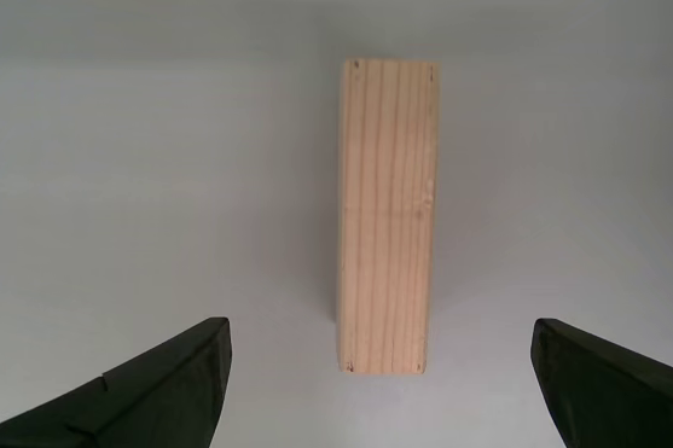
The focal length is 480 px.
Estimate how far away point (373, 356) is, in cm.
19.6
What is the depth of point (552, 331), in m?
0.098
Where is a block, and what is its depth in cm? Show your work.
Position in the image: (389, 126)
Edge pixels: (382, 373), (391, 61)
Span in pixels = √((391 − 382)² + (373 − 61)²) = 312 px
Real span ≈ 12.3 cm
Distance = focal length × real span ÷ span in pixels = 480 × 12.3 ÷ 312 = 18.9 cm
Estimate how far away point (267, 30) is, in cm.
23.0
